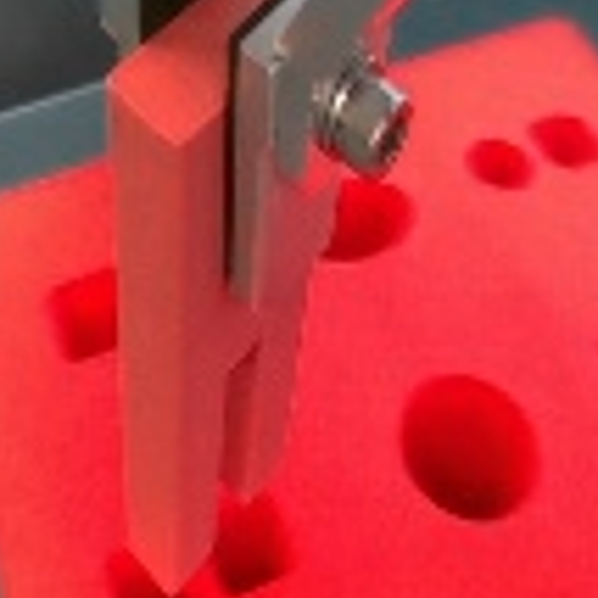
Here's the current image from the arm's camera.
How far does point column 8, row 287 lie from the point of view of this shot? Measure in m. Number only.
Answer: 0.250
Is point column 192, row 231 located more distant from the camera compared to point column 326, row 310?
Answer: Nope.
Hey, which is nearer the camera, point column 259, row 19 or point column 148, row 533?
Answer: point column 259, row 19
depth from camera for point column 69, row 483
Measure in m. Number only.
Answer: 0.217
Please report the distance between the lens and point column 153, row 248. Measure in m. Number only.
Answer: 0.132
